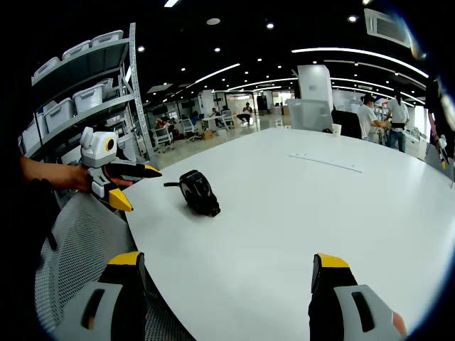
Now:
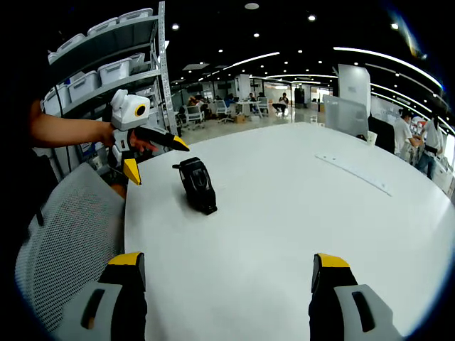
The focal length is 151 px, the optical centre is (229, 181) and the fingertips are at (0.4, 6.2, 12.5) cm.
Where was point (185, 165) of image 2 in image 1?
[187, 178]
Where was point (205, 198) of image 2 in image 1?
[209, 202]
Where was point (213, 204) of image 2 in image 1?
[217, 206]
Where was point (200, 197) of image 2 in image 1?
[205, 202]
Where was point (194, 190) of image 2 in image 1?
[199, 197]
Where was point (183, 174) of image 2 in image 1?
[187, 185]
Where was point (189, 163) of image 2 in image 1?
[190, 175]
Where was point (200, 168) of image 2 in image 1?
[201, 178]
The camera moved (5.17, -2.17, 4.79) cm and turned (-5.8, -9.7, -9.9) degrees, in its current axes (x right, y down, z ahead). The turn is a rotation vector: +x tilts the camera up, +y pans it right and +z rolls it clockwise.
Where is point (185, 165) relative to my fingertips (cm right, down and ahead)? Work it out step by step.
Same point in image 1: (187, 178)
Lens distortion: small
Corrected for the turn = (187, 178) rotated by (5.8, 9.7, 9.9) degrees = (216, 158)
Shift in x = 216 - 185 = 31 px
Pixels from centre = 216 - 229 = -13 px
Depth = (focal length * move right - pixels from centre * move ahead) / shift = (151 * 5.17 - (-13) * 4.79) / 31 = (780.67 - (-62.27)) / 31 = 842.94 / 31 = 27.2 cm
Right of the camera: about -8.1 cm
Down from the camera: about -2.9 cm
Offset = (right, down, depth) - fingertips = (-8.1, -2.9, 27.2) - (0.4, 6.2, 12.5) = (-8.5, -9.1, 14.7) cm
If I closed now, would that point be between the fingertips? no
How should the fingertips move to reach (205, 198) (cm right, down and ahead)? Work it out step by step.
Same point in image 1: (209, 202)
Lens distortion: small
Corrected for the turn = (209, 202) rotated by (5.8, 9.7, 9.9) degrees = (233, 185)
Shift in x = 233 - 205 = 28 px
Pixels from centre = 233 - 229 = 4 px
Depth = (focal length * move right - pixels from centre * move ahead) / shift = (151 * 5.17 - 4 * 4.79) / 28 = (780.67 - 19.16) / 28 = 761.51 / 28 = 27.2 cm
Right of the camera = (x - centre x) * depth / focal length = (205 - 229) * 27.2 / 151 = -4.3 cm
Down from the camera = (y - centre y) * depth / focal length = (198 - 181) * 27.2 / 151 = 3.1 cm
Offset = (right, down, depth) - fingertips = (-4.3, 3.1, 27.2) - (0.4, 6.2, 12.5) = (-4.7, -3.1, 14.7) cm
If I closed now, would that point be between the fingertips? no
